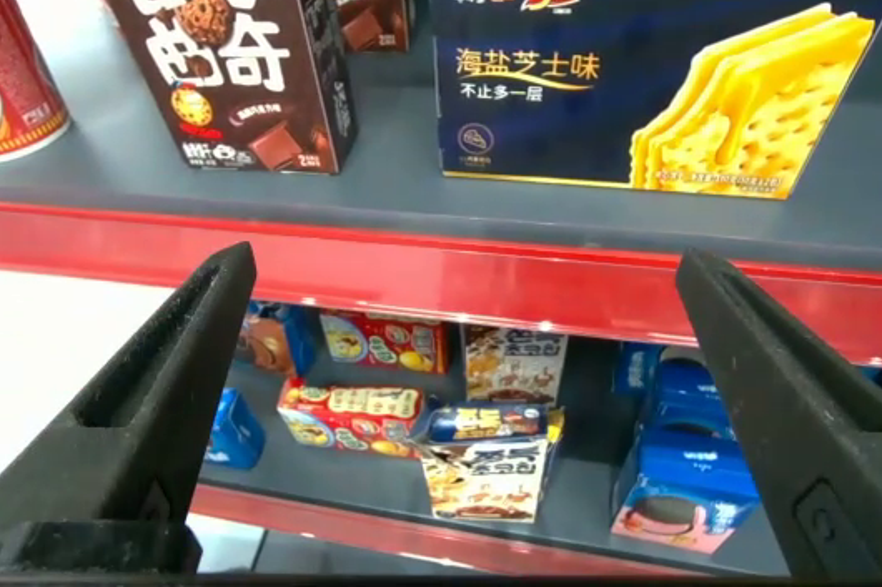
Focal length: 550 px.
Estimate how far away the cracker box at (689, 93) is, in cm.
21.3
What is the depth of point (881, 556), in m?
0.07
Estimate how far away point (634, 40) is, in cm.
20.2
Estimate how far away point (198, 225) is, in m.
0.27
